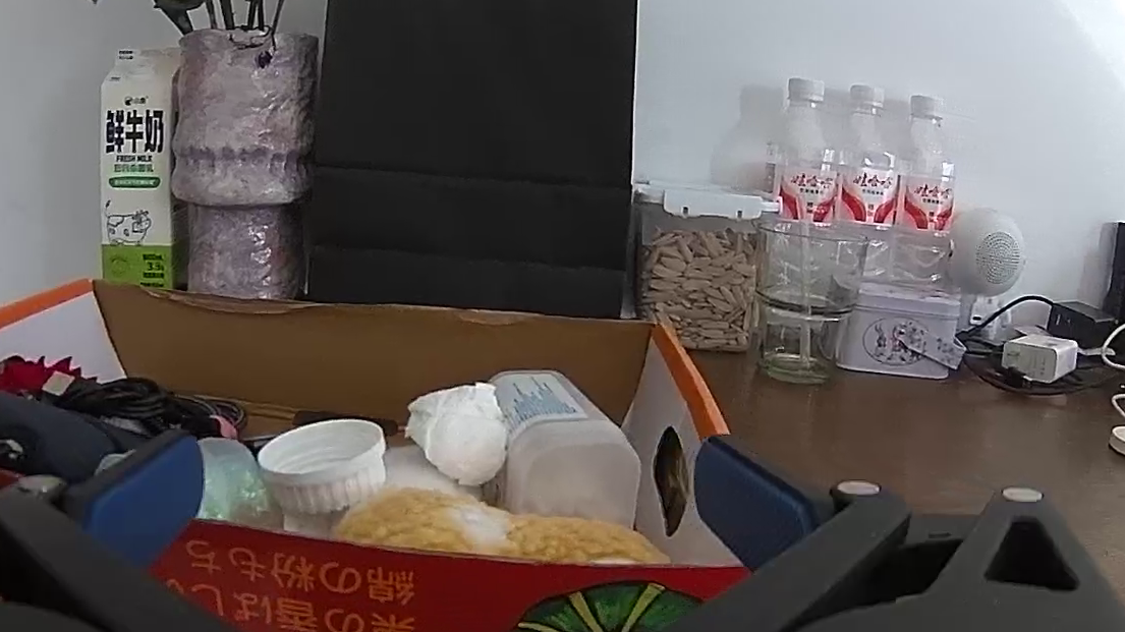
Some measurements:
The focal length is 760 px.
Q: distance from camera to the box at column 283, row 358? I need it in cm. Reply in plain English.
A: It's 40.7 centimeters away.
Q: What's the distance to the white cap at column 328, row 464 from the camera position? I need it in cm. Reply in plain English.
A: About 22.3 centimeters.
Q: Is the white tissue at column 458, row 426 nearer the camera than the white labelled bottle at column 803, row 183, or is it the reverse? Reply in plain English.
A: I'd say the white tissue.
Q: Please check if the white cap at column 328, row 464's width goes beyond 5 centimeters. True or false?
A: False.
